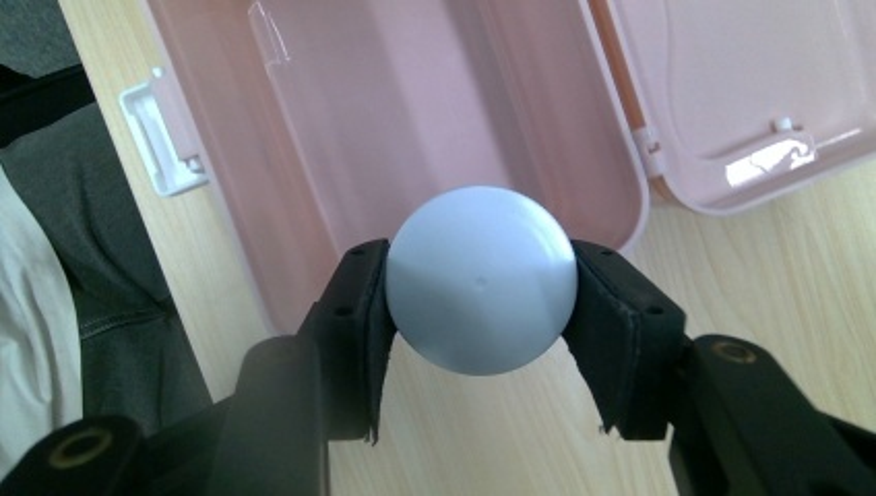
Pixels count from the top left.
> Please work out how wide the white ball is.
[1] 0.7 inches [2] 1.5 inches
[2] 1.5 inches
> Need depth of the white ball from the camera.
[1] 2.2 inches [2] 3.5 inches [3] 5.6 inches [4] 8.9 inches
[2] 3.5 inches
